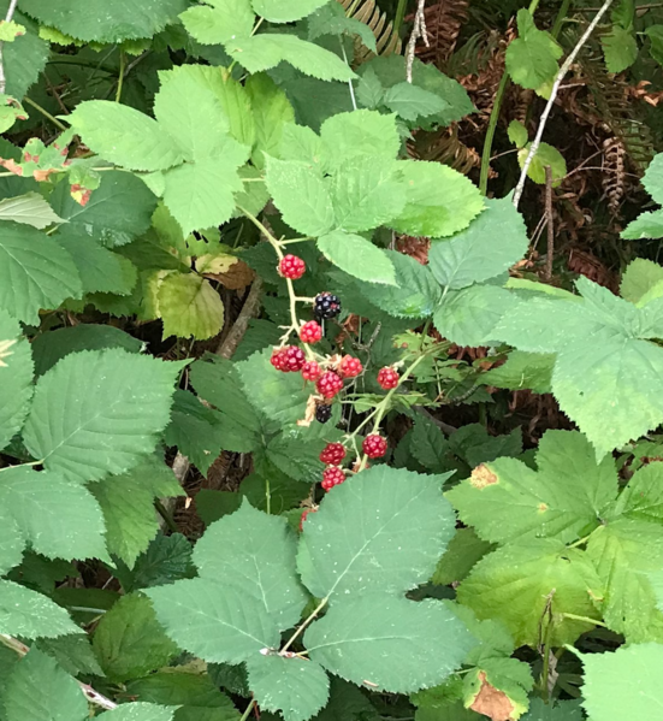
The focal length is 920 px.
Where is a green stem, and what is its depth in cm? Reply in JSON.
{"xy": [120, 75], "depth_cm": 62.1}
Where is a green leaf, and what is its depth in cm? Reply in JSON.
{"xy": [538, 492], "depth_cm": 52.2}
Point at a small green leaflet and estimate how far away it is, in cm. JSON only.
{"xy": [389, 640], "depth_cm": 43.4}
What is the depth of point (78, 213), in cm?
57.5
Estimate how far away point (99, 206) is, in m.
0.579
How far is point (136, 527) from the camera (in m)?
0.509
